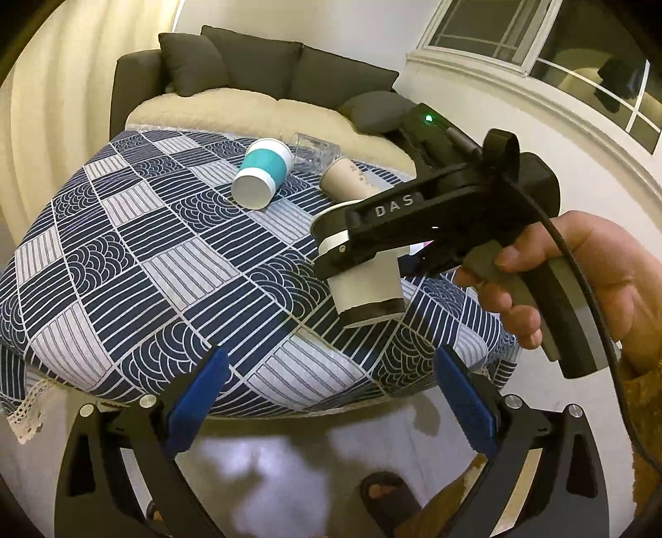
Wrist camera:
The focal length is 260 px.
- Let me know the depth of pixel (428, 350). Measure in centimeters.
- Pixel (428, 350) sits about 25.1 centimeters away.
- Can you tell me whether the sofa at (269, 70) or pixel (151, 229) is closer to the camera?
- That's pixel (151, 229).
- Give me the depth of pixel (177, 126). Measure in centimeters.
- 59.9 centimeters from the camera.
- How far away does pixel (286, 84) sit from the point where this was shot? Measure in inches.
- The camera is 38.7 inches from pixel (286, 84).
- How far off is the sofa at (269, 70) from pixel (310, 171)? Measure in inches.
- Estimated: 37.9 inches.
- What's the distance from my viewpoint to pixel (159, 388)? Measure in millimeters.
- Depth: 146 millimeters.
